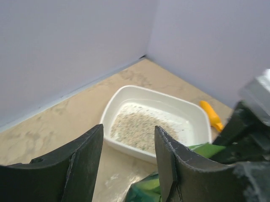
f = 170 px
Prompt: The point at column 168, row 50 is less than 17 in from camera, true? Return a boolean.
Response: false

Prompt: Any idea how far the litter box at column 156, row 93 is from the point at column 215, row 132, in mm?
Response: about 287 mm

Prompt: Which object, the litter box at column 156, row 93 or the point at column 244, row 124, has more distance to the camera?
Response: the litter box at column 156, row 93

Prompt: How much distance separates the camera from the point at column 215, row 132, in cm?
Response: about 66.5 cm

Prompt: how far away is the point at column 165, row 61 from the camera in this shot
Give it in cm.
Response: about 95.3 cm

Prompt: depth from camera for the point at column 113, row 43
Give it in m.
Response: about 0.744 m

